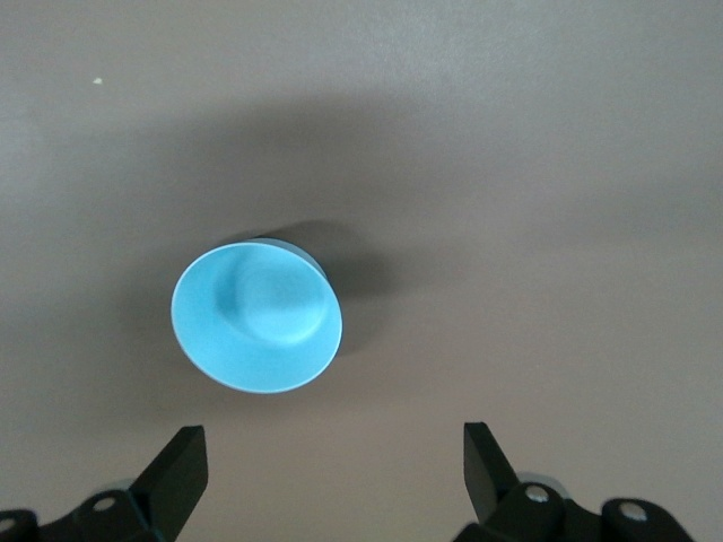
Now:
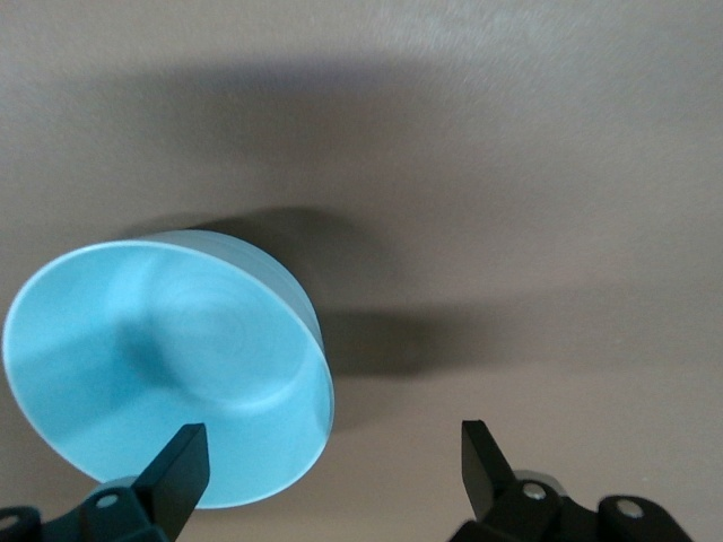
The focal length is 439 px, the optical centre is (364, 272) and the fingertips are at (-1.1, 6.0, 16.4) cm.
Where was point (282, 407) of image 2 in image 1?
[311, 337]
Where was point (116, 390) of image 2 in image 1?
[217, 334]
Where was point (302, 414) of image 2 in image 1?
[322, 341]
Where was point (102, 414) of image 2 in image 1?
[212, 347]
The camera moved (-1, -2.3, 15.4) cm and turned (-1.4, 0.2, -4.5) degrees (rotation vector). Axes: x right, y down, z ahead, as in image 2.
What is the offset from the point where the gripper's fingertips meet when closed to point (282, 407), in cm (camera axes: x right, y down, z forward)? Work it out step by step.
Same point in image 1: (311, 337)
Lens distortion: small
Corrected for the turn = (311, 337) rotated by (1.4, -0.2, 4.5) degrees = (305, 322)
Parallax in y = 322 - 407 = -85 px
Pixels from centre = 322 - 272 = 50 px
Depth = (focal length * move down - pixels from centre * move ahead) / parallax = (439 * (-2.3) - 50 * 15.4) / (-85) = (-1009.7 - 770) / (-85) = -1779.7 / (-85) = 20.9 cm
Right of the camera = (x - centre x) * depth / focal length = (282 - 364) * 20.9 / 439 = -3.9 cm
Down from the camera = (y - centre y) * depth / focal length = (407 - 272) * 20.9 / 439 = 6.4 cm
Offset = (right, down, depth) - fingertips = (-3.9, 6.4, 20.9) - (-1.1, 6.0, 16.4) = (-2.8, 0.4, 4.5) cm
Would closing now pinch that exact spot? no
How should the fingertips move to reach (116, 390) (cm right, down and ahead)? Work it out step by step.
Same point in image 1: (217, 334)
Lens distortion: small
Corrected for the turn = (217, 334) rotated by (1.4, -0.2, 4.5) degrees = (212, 311)
Parallax in x = 212 - 116 = 96 px
Pixels from centre = 212 - 364 = -152 px
Depth = (focal length * move right - pixels from centre * move ahead) / parallax = (439 * (-1) - (-152) * 15.4) / 96 = (-439 - (-2340.8)) / 96 = 1901.8 / 96 = 19.8 cm
Right of the camera = (x - centre x) * depth / focal length = (116 - 364) * 19.8 / 439 = -11.2 cm
Down from the camera = (y - centre y) * depth / focal length = (390 - 272) * 19.8 / 439 = 5.3 cm
Offset = (right, down, depth) - fingertips = (-11.2, 5.3, 19.8) - (-1.1, 6.0, 16.4) = (-10.1, -0.7, 3.4) cm
Would closing now pinch that exact spot? no
